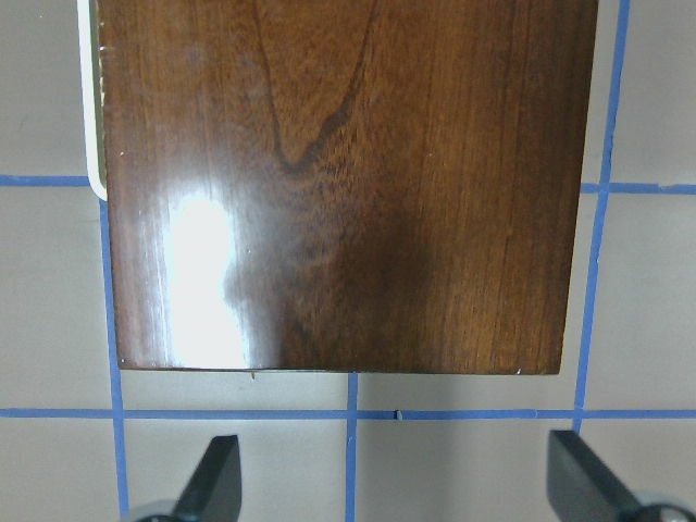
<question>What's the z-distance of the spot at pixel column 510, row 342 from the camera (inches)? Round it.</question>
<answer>Estimated at 12 in.</answer>
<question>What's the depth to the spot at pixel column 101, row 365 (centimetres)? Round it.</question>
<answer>The camera is 51 cm from the spot at pixel column 101, row 365.</answer>
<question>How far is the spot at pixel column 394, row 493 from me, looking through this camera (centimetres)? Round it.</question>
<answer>Roughly 55 cm.</answer>
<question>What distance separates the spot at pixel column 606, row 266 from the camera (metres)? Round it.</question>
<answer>Depth: 0.51 m.</answer>
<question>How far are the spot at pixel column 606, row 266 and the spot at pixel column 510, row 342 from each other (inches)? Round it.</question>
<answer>My estimate is 11 in.</answer>
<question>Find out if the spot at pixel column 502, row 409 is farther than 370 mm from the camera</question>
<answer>yep</answer>
